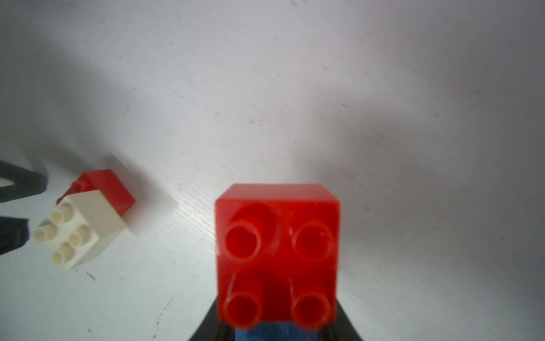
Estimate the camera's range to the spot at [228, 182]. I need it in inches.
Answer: Roughly 5.4 in.
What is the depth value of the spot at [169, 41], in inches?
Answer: Close to 5.2 in.
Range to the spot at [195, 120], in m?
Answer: I'd say 0.135 m.
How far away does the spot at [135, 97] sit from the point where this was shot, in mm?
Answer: 138 mm or so.
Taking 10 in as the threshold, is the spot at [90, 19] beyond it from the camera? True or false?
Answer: False.
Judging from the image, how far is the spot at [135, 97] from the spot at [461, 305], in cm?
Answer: approx 26.4 cm
